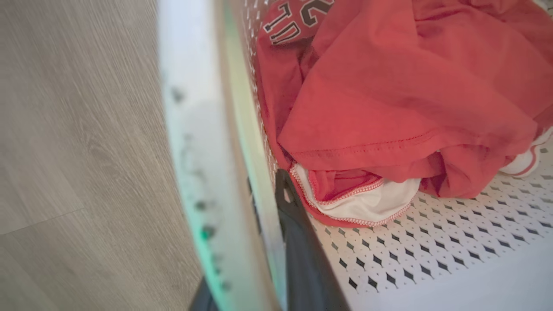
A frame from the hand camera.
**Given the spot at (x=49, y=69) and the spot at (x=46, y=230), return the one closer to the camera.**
spot at (x=49, y=69)

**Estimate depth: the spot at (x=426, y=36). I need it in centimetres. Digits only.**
11.2

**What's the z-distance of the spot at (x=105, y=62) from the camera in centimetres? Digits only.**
28.5

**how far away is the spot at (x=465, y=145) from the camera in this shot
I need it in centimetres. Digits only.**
14.0

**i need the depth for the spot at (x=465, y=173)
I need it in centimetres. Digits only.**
14.6

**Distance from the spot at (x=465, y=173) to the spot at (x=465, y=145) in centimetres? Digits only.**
2.2

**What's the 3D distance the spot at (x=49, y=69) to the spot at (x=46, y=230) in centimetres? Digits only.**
26.3

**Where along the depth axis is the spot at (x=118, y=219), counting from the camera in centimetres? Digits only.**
34.1

